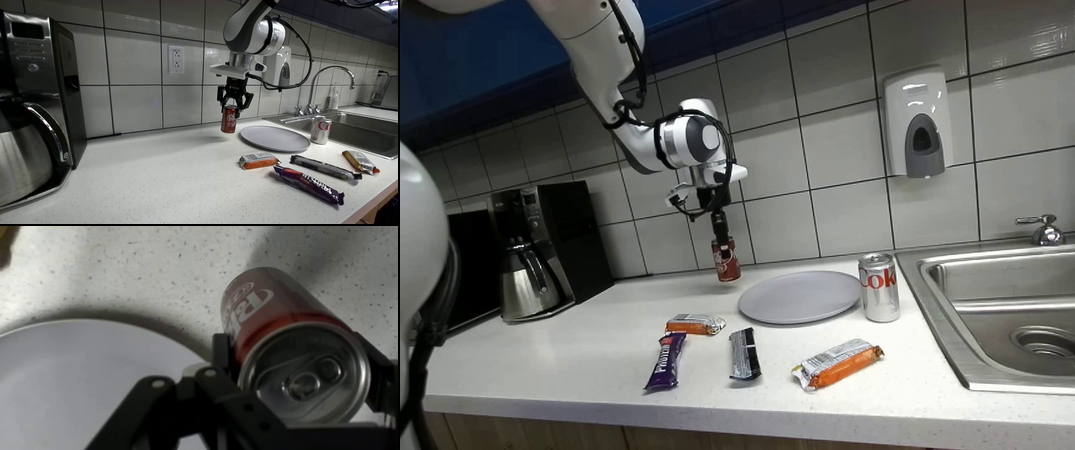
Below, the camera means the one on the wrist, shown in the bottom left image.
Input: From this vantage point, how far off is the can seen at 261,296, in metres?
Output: 0.158 metres.
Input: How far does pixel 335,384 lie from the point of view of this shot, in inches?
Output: 5.4 inches.
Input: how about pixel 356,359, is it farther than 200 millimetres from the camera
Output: No.
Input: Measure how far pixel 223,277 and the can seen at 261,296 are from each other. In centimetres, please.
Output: 10.0 centimetres.
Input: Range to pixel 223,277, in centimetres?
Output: 25.3 centimetres.
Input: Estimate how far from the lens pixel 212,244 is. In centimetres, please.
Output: 24.3 centimetres.
